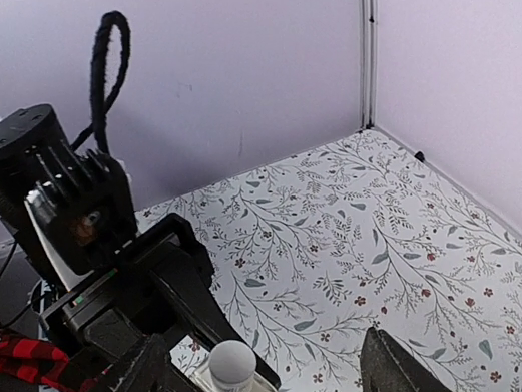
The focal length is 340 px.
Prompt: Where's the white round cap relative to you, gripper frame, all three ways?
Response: 0.4 in to the left, then 0.3 in down, then 0.1 in forward

